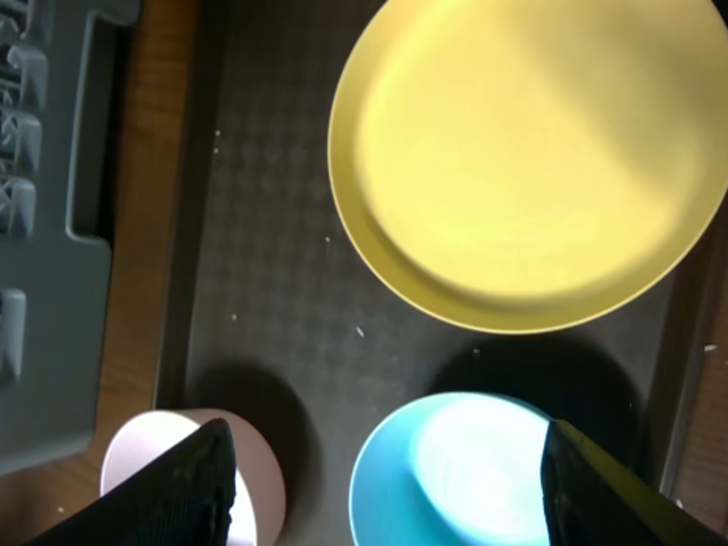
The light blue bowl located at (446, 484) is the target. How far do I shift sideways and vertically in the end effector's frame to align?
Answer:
right by 3.4 centimeters and down by 13.9 centimeters
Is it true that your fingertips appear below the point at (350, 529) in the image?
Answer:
no
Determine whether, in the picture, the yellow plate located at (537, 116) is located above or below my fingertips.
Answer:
above
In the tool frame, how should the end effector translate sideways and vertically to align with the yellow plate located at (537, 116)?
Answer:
right by 7.4 centimeters and up by 4.1 centimeters
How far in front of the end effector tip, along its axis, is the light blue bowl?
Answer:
approximately 12.7 centimeters
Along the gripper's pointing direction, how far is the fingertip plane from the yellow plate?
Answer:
approximately 18.2 centimeters
